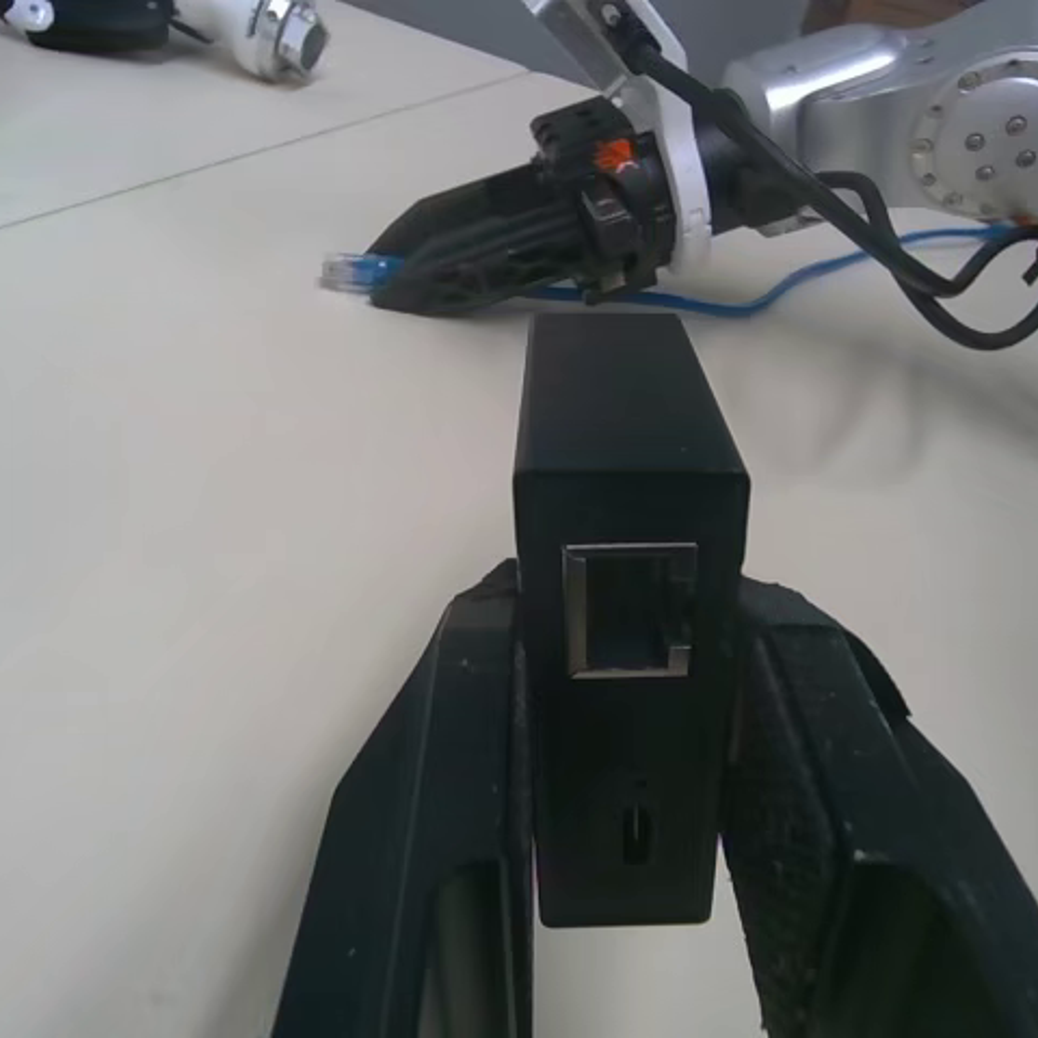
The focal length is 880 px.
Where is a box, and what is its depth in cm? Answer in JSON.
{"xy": [621, 522], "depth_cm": 7.3}
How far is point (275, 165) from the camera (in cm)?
38.2
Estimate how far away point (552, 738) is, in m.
0.080
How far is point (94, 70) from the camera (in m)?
0.420
